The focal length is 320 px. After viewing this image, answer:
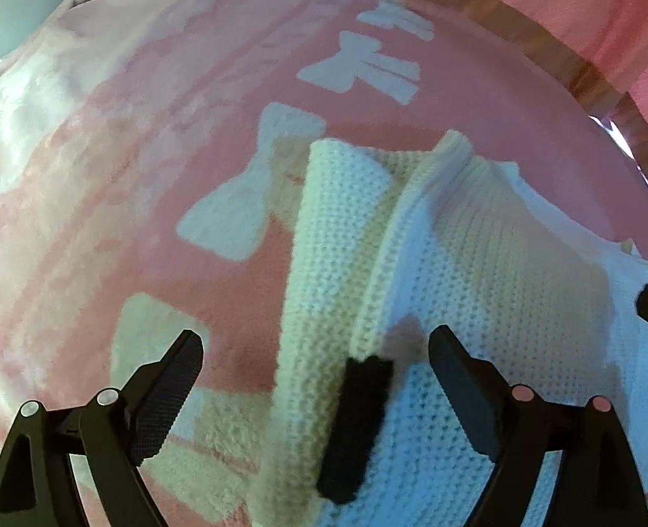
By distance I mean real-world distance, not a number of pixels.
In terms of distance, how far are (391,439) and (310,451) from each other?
2.7cm

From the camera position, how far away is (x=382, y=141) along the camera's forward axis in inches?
7.66

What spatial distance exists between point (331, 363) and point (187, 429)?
0.246ft

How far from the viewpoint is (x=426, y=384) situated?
0.343 feet

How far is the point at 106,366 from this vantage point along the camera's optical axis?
0.380ft

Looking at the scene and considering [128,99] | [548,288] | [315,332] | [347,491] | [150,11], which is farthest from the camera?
[150,11]

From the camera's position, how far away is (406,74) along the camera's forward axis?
0.763ft

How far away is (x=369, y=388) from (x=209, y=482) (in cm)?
8.6

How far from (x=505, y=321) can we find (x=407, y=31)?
31.9 centimetres

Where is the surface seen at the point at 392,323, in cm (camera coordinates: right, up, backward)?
(2.4, -2.2, -11.0)

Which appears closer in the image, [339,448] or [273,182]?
[339,448]

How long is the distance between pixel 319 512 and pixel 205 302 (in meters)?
0.10

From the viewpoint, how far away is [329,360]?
10.4 centimetres

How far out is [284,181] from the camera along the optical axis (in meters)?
0.17

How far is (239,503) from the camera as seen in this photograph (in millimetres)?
106

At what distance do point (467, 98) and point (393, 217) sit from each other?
199 millimetres

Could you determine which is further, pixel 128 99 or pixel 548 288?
pixel 128 99

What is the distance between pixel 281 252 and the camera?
15.4 cm

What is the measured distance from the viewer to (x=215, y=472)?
111 mm

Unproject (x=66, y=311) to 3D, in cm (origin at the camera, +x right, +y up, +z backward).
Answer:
(-12.8, -2.7, -11.8)

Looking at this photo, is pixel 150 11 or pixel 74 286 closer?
pixel 74 286

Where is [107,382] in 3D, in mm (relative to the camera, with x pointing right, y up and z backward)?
(-99, -58, -113)

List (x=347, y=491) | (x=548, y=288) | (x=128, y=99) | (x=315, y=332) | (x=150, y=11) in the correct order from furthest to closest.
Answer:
(x=150, y=11) → (x=128, y=99) → (x=548, y=288) → (x=315, y=332) → (x=347, y=491)
